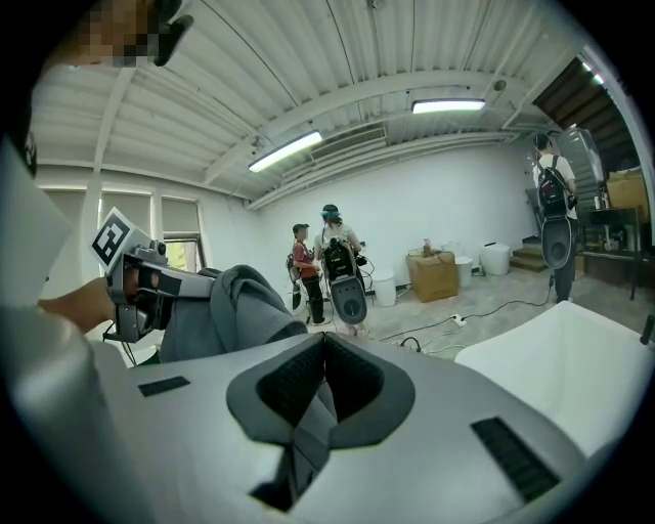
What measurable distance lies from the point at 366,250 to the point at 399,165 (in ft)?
5.95

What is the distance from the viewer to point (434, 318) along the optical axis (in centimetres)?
155.6

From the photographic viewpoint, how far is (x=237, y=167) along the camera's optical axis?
2.22 m

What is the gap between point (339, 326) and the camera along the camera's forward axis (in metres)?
2.07

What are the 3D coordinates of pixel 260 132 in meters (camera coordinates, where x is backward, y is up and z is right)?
(-1.497, 1.553, -0.834)

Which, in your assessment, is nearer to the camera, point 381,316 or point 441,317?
point 441,317

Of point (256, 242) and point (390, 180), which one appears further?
point (256, 242)

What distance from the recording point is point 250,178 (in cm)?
267.5

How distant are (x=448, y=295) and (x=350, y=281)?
1632 millimetres

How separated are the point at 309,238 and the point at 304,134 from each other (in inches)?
77.94

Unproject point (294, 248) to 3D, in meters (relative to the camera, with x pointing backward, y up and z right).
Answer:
(-2.204, 0.153, -0.494)

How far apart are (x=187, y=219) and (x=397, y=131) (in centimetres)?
404.4

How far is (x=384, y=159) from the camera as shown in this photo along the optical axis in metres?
2.58

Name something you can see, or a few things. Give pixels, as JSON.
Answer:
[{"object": "cloth", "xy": [220, 308]}]

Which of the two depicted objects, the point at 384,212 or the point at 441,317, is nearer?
the point at 441,317

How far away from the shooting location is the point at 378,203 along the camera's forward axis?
9.171 feet

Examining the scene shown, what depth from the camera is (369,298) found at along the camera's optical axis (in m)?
2.81

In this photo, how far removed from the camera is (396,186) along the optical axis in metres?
2.66
